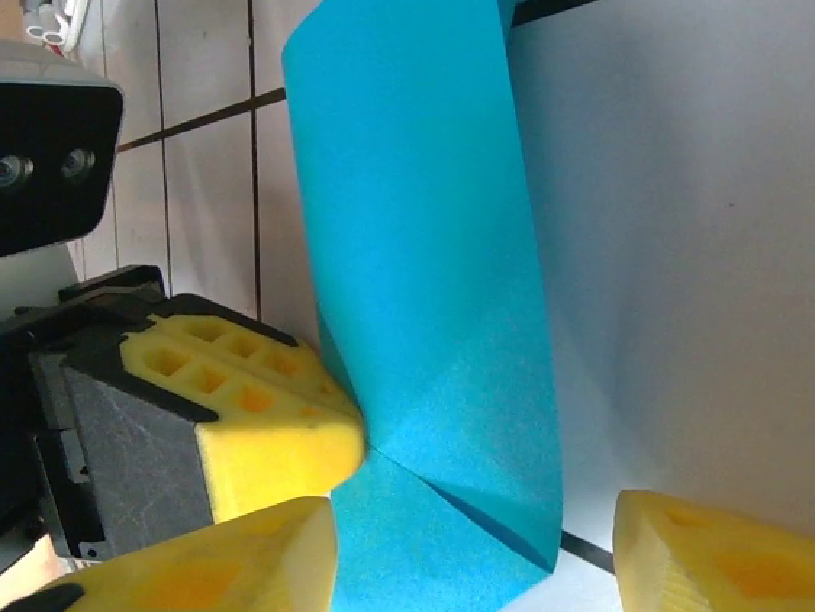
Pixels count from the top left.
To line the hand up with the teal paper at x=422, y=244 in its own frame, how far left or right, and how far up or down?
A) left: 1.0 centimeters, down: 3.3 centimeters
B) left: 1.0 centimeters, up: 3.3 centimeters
B
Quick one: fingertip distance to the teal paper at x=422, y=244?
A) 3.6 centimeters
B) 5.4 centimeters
B
